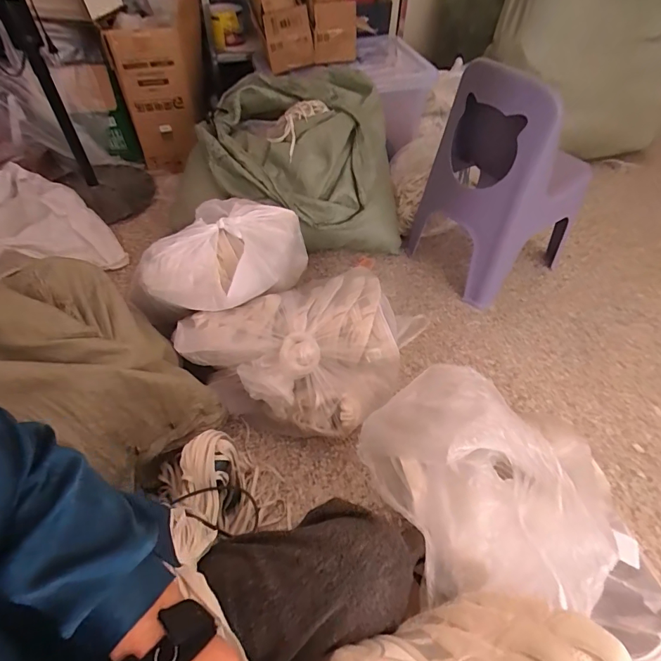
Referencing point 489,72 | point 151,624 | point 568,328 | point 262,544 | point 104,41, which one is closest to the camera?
point 151,624

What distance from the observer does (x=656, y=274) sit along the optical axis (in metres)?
1.291

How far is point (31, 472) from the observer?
270mm

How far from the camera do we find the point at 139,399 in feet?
2.312

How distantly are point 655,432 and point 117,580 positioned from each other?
1.141 metres

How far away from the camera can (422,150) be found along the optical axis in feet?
4.159

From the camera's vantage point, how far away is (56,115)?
1.574m

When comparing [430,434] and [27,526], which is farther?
[430,434]

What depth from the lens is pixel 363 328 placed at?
833 millimetres

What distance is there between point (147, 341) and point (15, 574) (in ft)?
1.829

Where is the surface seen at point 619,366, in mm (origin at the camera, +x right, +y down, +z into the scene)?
(762, 94, 1075)

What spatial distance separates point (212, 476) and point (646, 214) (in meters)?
1.706

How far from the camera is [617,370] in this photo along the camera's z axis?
3.497 feet

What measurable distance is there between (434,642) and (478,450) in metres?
0.239

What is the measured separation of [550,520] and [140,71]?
5.312 ft

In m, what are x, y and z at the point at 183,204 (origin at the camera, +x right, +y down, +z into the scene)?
(-0.479, -0.410, 1.323)

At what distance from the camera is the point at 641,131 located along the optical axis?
161.1 cm

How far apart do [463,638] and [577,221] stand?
1.434 meters

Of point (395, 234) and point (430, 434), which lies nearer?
point (430, 434)

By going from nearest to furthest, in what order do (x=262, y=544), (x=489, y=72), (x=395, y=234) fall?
1. (x=262, y=544)
2. (x=489, y=72)
3. (x=395, y=234)

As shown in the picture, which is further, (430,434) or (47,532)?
(430,434)

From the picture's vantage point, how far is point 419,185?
4.021 feet

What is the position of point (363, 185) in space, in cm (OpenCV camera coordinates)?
(9.2, -41.1, 115.2)
